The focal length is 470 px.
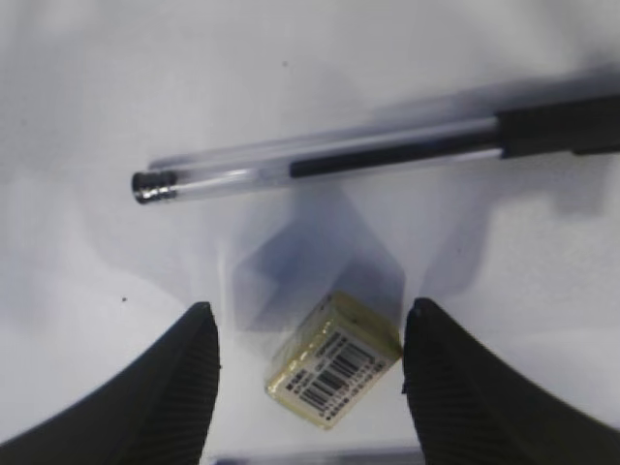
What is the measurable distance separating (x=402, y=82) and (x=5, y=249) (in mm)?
111

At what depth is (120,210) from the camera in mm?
120

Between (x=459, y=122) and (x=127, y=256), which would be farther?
(x=127, y=256)

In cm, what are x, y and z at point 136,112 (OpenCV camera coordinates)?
(-4.1, -2.3, 11.0)

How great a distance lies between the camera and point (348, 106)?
0.106 metres

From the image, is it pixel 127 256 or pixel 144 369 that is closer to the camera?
pixel 144 369

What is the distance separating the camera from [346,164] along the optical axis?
0.356 ft

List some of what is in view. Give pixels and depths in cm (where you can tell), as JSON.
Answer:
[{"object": "clear pen", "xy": [387, 150]}, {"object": "eraser", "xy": [332, 359], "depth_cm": 11.9}]

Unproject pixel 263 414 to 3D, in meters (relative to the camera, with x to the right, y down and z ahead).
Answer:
(-0.014, 0.060, 0.144)

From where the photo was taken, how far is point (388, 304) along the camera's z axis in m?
0.125

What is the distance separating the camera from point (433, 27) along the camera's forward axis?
0.099 metres

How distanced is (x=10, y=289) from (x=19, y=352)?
0.022 m

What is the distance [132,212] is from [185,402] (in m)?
0.051

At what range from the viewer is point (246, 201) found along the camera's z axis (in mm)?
117

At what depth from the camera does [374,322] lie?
0.123 metres

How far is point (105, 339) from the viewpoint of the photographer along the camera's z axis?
13.7 cm

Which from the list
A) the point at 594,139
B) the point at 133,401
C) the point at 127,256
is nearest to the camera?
the point at 133,401
